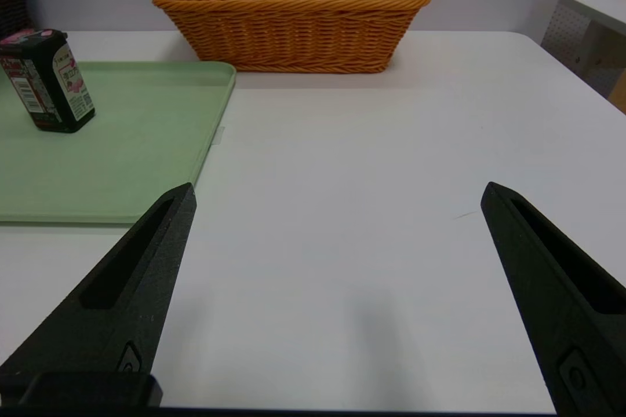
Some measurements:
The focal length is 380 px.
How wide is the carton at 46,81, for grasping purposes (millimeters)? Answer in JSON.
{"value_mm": 55}
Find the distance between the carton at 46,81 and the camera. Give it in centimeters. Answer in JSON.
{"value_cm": 31.4}
